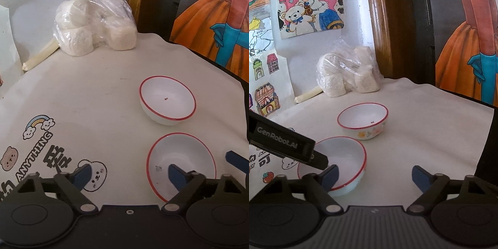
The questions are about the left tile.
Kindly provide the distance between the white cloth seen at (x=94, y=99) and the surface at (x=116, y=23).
Approx. 18.4 centimetres.
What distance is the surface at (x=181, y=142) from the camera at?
Approx. 17.0 centimetres.
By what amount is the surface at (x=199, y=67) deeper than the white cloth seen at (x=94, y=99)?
Approx. 9.5 centimetres.
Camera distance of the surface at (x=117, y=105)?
Approx. 22.7 centimetres.
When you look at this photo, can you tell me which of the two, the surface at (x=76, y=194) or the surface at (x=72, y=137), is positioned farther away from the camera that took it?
The surface at (x=72, y=137).
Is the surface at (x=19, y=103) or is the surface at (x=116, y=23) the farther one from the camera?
The surface at (x=116, y=23).
